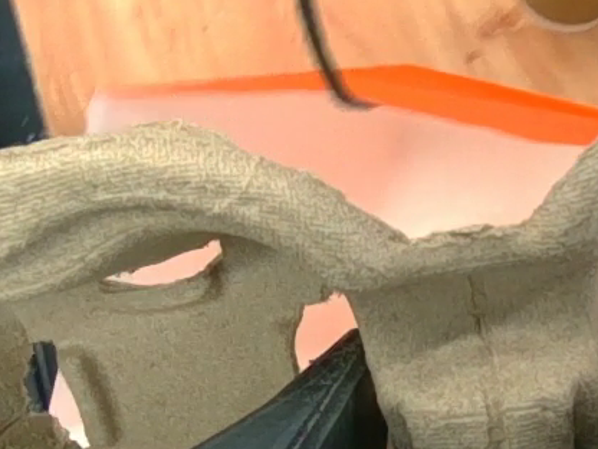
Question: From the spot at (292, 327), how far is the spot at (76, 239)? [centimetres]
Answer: 3.9 centimetres.

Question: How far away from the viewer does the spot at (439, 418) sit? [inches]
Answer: 4.2 inches.

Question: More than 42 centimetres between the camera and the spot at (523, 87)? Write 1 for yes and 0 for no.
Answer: 1

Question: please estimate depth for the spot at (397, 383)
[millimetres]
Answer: 108 millimetres.

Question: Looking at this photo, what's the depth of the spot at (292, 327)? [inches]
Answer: 5.5 inches.

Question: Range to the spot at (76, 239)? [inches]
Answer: 4.4 inches.

